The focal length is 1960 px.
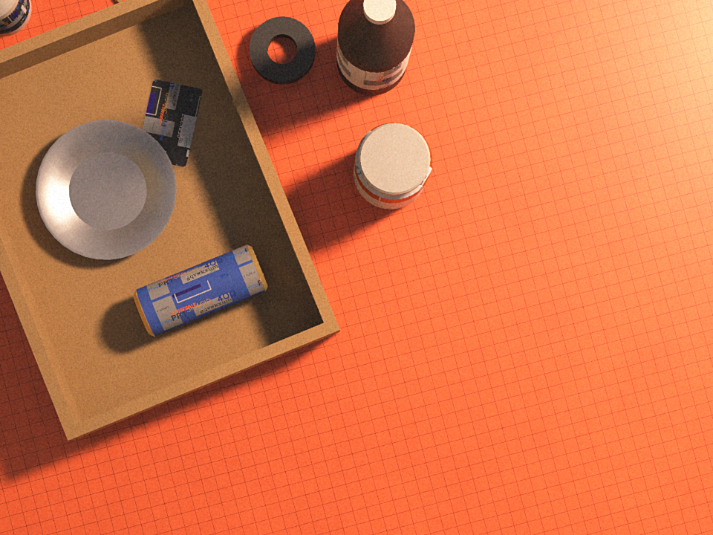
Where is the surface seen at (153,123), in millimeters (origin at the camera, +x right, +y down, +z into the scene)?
(-217, -154, 2098)

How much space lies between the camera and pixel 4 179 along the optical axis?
2.093m

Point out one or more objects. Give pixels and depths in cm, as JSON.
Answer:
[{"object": "jar", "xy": [392, 165], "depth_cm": 197.2}, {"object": "card", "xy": [172, 118], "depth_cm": 209.9}]

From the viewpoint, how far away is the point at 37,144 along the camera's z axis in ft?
6.875

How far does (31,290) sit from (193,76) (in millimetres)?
287

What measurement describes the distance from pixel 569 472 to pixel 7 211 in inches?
25.92

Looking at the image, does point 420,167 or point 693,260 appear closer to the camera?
point 420,167

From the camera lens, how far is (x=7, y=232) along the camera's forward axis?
2089 mm

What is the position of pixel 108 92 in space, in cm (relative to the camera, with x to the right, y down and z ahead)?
(-26.5, -18.7, 210.0)

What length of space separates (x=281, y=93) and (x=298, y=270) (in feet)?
0.627

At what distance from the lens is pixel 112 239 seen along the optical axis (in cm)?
208.0

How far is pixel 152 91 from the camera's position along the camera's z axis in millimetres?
2101

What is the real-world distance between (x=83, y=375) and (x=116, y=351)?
1.68 inches

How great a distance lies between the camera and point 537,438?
6.847 feet

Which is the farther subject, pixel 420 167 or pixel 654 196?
pixel 654 196

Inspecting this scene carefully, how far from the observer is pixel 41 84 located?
210.0 cm

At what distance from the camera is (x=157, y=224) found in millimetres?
2076
